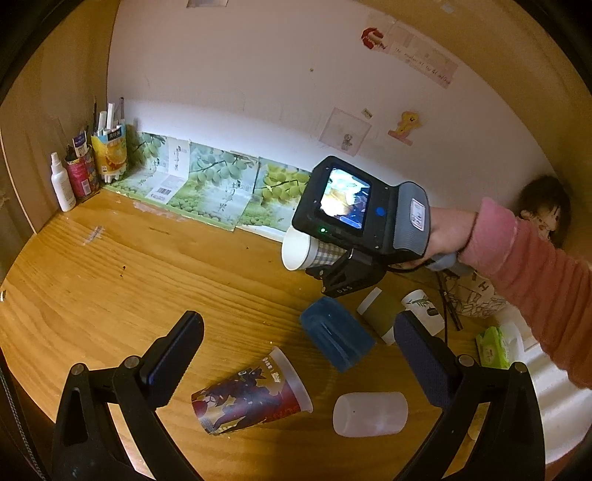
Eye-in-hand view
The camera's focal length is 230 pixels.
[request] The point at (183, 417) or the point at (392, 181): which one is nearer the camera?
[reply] point at (183, 417)
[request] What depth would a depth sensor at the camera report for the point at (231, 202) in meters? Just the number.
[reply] 0.453
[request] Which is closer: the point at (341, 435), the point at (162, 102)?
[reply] point at (341, 435)
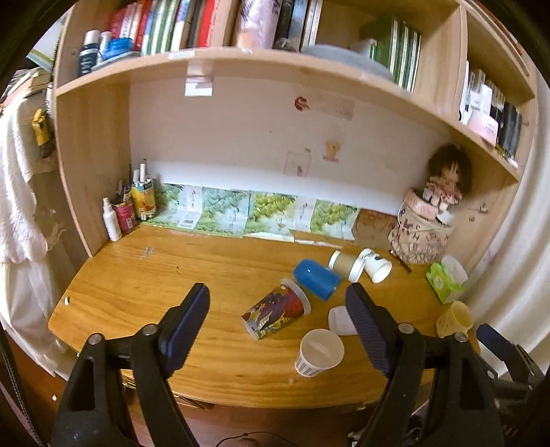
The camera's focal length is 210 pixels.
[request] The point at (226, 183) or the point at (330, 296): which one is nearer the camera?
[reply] point at (330, 296)
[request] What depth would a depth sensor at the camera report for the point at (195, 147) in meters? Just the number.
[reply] 0.562
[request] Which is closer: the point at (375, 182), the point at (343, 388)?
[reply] point at (343, 388)
